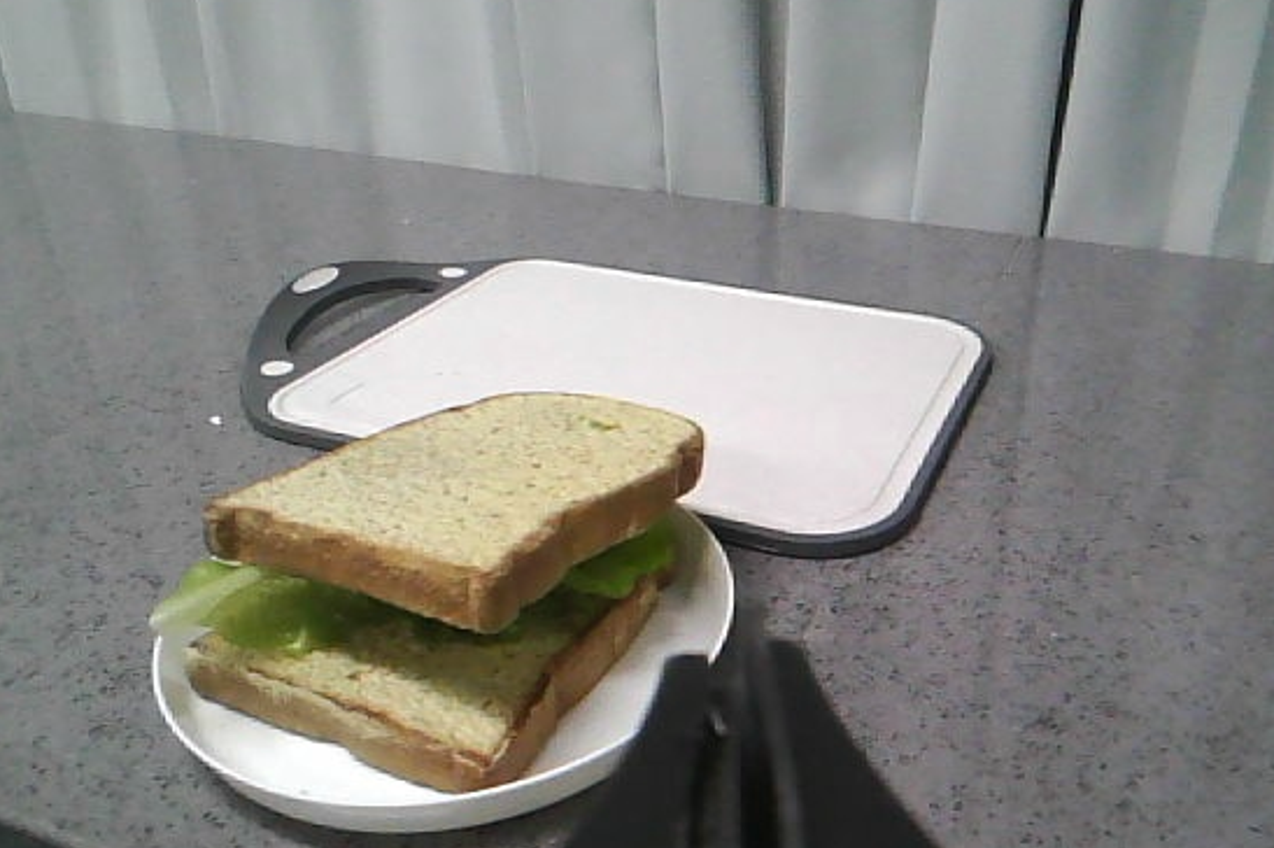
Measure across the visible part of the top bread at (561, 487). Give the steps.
Real size ~ 13.4 cm
Edge pixels: (305, 577), (701, 439)
Size in pixels = sqrt((701 - 305)**2 + (577 - 439)**2) = 419 px
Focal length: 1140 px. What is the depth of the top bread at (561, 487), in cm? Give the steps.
Depth = focal length * real size / size in pixels = 1140 * 13.4 / 419 = 36.5 cm
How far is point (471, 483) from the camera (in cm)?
35.5
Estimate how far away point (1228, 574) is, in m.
0.429
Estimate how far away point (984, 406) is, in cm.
55.3
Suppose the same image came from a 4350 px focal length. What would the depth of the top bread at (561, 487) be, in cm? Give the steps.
Depth = focal length * real size / size in pixels = 4350 * 13.4 / 419 = 139.1 cm
